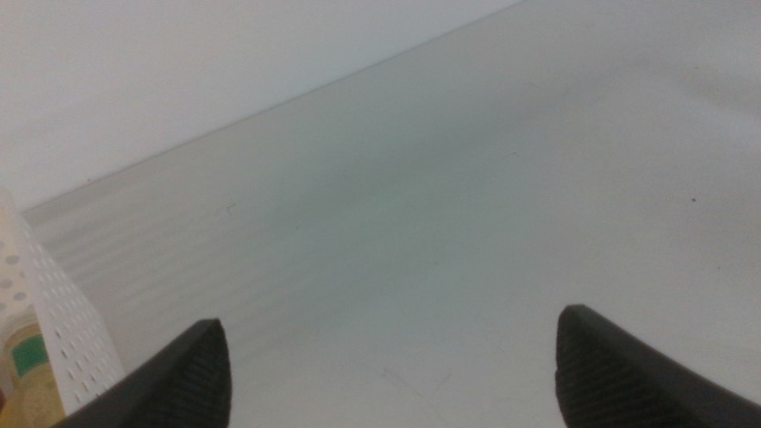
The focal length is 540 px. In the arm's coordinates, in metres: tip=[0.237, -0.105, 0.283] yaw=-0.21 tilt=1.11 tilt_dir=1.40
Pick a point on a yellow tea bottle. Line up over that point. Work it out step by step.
Yellow tea bottle: at (29, 381)
Where the gripper would land: below the image
Offset right in the image ≈ -0.248 m
Offset up in the image ≈ 0.100 m
Image right, in the arm's axes = (cos(yaw), sin(yaw)) = (cos(-0.21), sin(-0.21)) = (0.978, -0.208)
Image up, in the arm's axes = (-sin(yaw), cos(yaw)) = (0.208, 0.978)
Move = offset right * image right + offset up * image up = -0.248 * (0.978, -0.208) + 0.100 * (0.208, 0.978) = (-0.222, 0.149) m
Goal = tip + move = (0.237, -0.105) + (-0.222, 0.149) = (0.015, 0.044) m
Length of the move = sqrt((-0.222)^2 + 0.149^2) = 0.267 m
Lined up to begin with (within 0.02 m)? 0.267 >= 0.02, so no
